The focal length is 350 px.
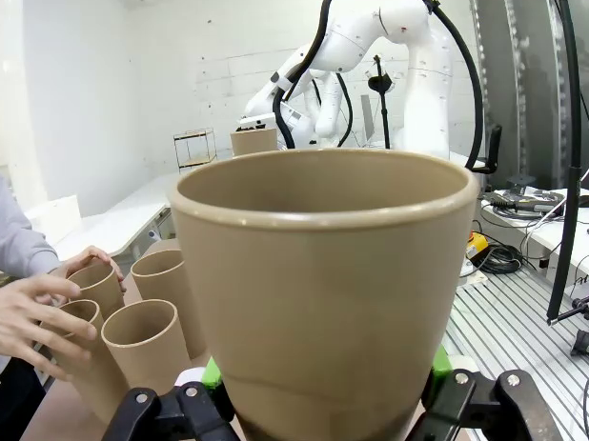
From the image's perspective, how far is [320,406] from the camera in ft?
0.244

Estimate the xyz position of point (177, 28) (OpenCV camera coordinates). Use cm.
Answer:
(-117.8, -195.7, 299.9)

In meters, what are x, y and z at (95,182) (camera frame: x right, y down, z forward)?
(-1.410, -0.278, 2.173)

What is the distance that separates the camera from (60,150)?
175.0 cm

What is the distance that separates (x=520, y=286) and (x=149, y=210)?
4.731 feet

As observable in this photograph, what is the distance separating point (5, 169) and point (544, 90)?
455.2 cm

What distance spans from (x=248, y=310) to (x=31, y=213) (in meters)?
1.632

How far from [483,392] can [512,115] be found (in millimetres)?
4343

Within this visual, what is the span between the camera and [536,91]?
2.869 metres

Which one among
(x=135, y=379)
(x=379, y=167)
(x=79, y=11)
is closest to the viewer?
(x=379, y=167)

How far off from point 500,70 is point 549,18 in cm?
108.9

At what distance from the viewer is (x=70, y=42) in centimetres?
181.2

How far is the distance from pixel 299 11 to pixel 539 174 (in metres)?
3.128

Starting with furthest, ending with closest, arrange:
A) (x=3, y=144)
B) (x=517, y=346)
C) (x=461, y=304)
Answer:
(x=3, y=144)
(x=461, y=304)
(x=517, y=346)

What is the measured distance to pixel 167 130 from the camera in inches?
129.89

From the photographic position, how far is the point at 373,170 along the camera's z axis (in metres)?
0.114

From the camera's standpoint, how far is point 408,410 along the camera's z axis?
88 mm

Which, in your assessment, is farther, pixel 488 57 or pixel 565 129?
pixel 488 57

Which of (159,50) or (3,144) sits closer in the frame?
(3,144)

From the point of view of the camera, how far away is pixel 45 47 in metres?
1.530

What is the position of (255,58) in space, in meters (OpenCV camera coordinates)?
(-0.388, -1.639, 3.227)

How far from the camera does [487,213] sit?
3.424 ft

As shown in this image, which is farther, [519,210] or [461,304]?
[519,210]
